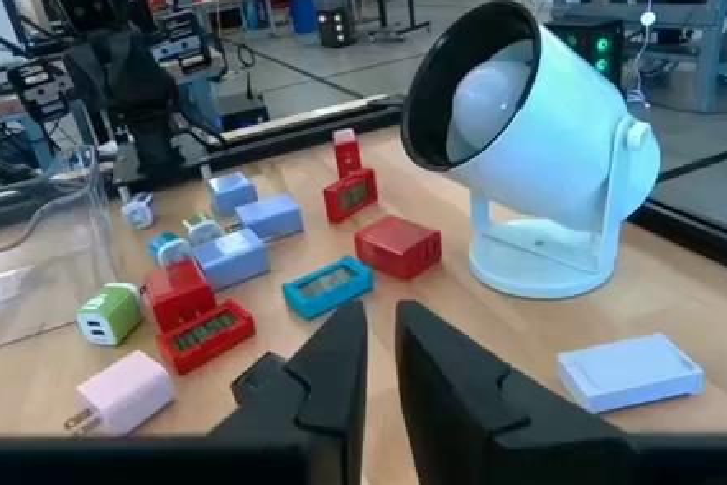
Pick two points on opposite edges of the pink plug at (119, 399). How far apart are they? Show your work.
Actual size ≈ 6.9 cm
Opposite edges: (70, 430), (166, 370)
Apparent size = √((166 - 70)² + (430 - 370)²) = 113 px
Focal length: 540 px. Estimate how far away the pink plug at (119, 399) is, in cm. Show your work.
Distance = focal length · actual size / apparent size = 540 · 6.9 / 113 = 33.0 cm
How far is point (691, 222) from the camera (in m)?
0.396
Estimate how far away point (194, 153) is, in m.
0.733
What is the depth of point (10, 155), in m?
1.983
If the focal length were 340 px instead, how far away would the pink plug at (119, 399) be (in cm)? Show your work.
Distance = focal length · actual size / apparent size = 340 · 6.9 / 113 = 20.8 cm
